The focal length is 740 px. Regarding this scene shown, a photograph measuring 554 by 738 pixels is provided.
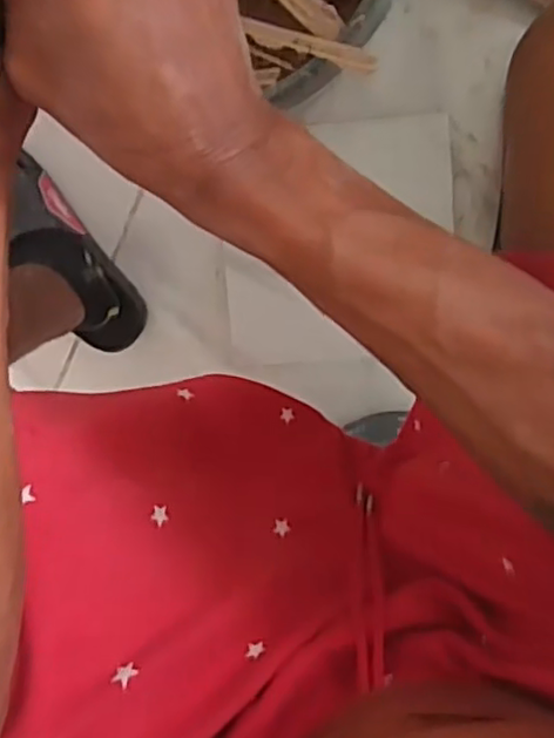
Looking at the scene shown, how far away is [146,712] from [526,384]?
25.0 cm

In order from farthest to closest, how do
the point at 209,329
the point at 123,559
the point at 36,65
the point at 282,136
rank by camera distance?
the point at 209,329
the point at 123,559
the point at 282,136
the point at 36,65

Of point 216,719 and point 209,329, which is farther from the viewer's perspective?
point 209,329

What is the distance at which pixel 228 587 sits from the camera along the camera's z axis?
43.0 cm

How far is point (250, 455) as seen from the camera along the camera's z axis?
48.3cm

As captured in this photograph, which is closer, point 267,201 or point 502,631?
point 267,201

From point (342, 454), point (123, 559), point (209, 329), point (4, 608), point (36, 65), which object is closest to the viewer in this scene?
point (36, 65)

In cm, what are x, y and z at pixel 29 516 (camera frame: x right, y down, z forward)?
(-11.4, 6.7, 35.7)

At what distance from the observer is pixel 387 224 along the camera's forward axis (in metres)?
0.272

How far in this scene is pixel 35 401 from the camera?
37.5cm

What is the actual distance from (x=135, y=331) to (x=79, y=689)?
475mm

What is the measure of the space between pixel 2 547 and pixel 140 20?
20.7 cm

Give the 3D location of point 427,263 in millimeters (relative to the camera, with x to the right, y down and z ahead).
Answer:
(55, -39, 264)

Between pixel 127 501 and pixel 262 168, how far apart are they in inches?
8.58

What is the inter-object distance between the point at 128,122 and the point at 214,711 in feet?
0.980

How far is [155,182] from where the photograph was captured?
0.854 ft

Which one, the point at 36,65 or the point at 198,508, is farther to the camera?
the point at 198,508

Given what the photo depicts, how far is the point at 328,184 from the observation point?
0.885ft

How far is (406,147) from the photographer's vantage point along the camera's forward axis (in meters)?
0.769

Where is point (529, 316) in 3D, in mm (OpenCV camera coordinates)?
(92, -20, 264)

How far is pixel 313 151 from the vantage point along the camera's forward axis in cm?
27.1

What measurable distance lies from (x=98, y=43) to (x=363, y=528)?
342mm

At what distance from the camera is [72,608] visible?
0.364 m
